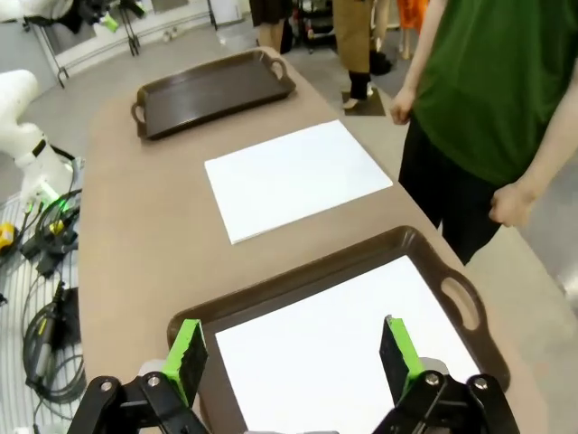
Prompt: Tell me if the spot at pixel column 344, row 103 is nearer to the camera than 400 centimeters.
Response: Yes

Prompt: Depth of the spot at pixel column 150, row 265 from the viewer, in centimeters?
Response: Close to 49.8 centimeters.

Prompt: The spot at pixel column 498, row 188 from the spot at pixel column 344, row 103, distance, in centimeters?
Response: It's about 171.9 centimeters.

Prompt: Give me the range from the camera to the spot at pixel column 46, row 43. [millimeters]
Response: Its depth is about 3047 millimeters.

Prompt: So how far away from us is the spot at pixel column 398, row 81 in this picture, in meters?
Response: I'd say 2.384 meters.

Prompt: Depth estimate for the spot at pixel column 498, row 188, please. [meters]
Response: Estimated at 0.619 meters.

